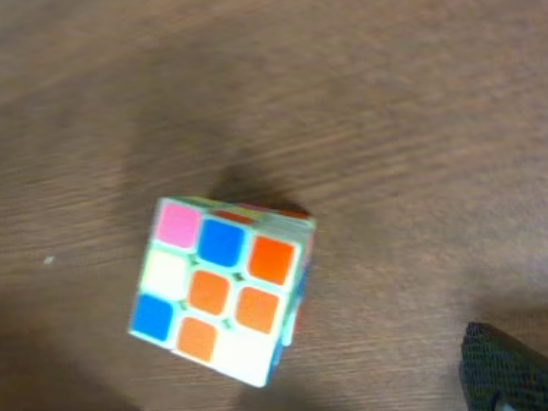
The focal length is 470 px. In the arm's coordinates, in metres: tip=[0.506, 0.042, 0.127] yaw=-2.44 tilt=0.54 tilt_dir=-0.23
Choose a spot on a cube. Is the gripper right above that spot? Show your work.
Cube: pixel (221, 289)
Going straight down, the gripper lands at: (282, 279)
Gap right in the image ≈ -0.022 m
Gap up in the image ≈ -0.006 m
Image right, in the arm's axes = (cos(yaw), sin(yaw)) = (cos(-2.44), sin(-2.44)) = (-0.764, -0.645)
Image up, in the arm's axes = (-sin(yaw), cos(yaw)) = (0.645, -0.764)
Move = gap right × image right + gap up × image up = -0.022 × (-0.764, -0.645) + (-0.006) × (0.645, -0.764) = (0.013, 0.019) m
Target = tip + move = (0.506, 0.042) + (0.013, 0.019) = (0.519, 0.061) m
Distance to move = √(0.013² + 0.019²) = 0.023 m
Lined up (within 0.02 m)? 0.023 ≥ 0.02, so no
